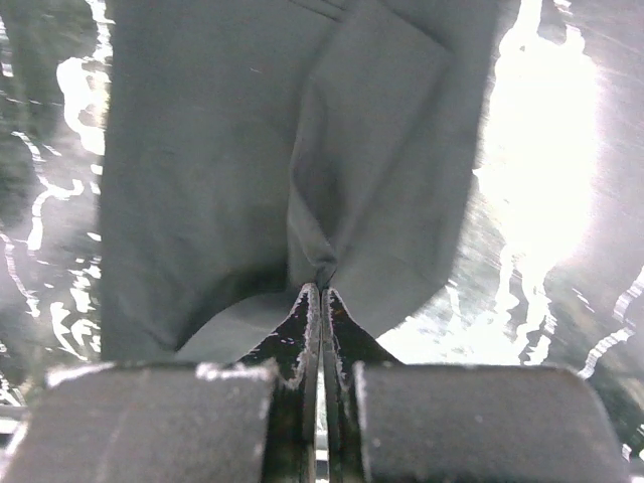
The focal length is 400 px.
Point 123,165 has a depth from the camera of 16.9 centimetres.
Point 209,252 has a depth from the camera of 18.4 centimetres.
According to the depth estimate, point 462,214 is 16.2 centimetres from the camera.
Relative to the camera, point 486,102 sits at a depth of 14.2 centimetres.
